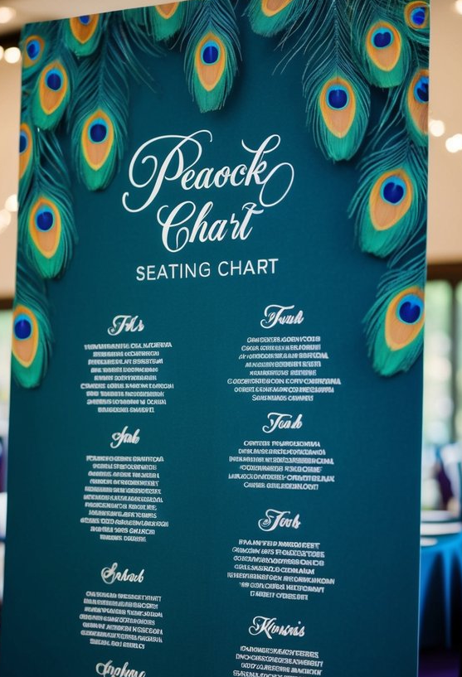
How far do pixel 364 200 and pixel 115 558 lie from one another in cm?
97

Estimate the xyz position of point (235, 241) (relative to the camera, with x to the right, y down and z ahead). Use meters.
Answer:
(0.01, -0.22, 2.32)

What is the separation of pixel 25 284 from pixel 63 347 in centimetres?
19

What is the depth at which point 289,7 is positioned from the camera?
229 centimetres

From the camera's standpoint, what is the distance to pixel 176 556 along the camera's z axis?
2298 millimetres

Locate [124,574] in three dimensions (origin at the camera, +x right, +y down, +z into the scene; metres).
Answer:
(-0.24, 0.53, 2.33)

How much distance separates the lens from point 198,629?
2.27m

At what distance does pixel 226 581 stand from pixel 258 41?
1197mm

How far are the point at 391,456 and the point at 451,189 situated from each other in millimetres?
7477

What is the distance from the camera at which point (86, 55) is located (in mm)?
2452

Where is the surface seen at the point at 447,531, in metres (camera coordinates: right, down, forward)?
(0.91, 0.81, 4.38)

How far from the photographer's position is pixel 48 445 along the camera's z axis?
243cm

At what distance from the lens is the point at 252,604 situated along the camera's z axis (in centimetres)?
223

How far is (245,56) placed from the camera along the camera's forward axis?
7.61ft

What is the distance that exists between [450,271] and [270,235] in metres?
7.34

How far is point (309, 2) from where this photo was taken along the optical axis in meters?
2.27

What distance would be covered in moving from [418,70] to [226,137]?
45cm

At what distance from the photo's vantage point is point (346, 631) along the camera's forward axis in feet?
7.09
